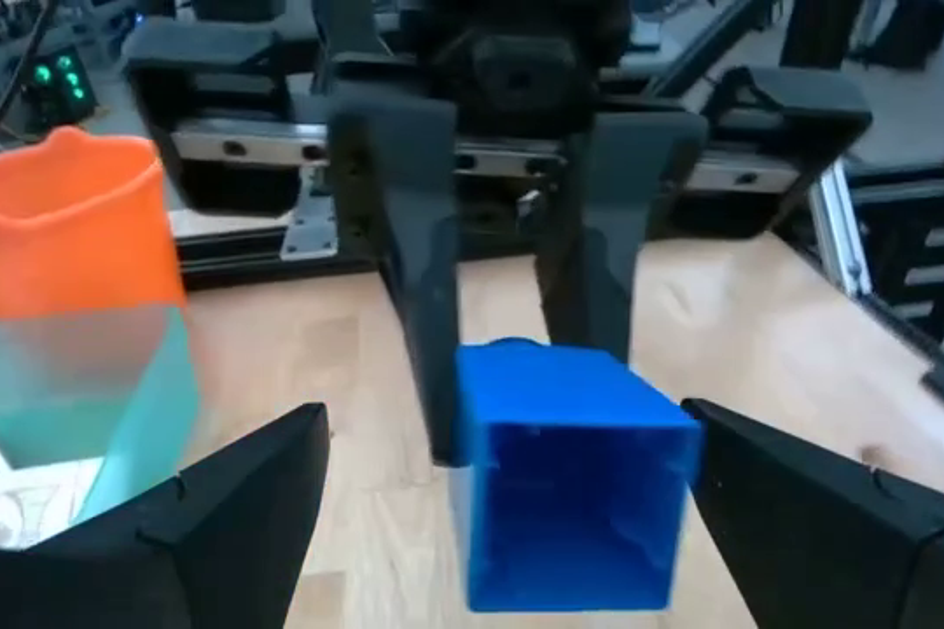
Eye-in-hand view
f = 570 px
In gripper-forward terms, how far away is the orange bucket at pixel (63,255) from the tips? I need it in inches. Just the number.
9.0
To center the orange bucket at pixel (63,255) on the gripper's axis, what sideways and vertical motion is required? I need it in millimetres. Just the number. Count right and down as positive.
-238, 22
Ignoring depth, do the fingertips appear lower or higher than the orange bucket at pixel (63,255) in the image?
lower
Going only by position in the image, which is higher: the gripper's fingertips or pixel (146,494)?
the gripper's fingertips
